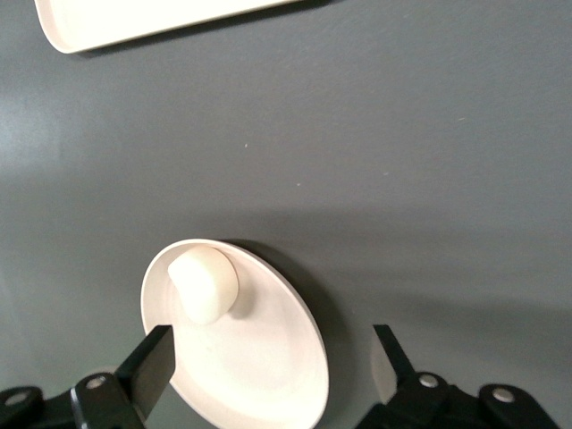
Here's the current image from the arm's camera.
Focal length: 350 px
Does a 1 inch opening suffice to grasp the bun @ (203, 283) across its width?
nope
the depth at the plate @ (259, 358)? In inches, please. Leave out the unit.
12.6
